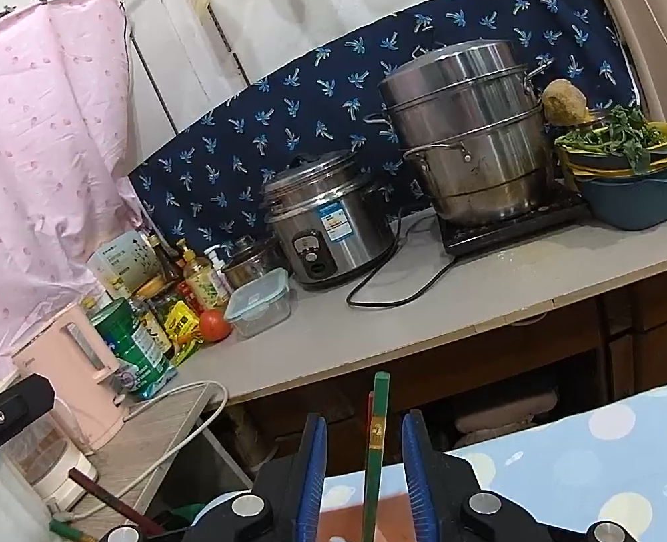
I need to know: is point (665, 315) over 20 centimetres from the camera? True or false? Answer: True.
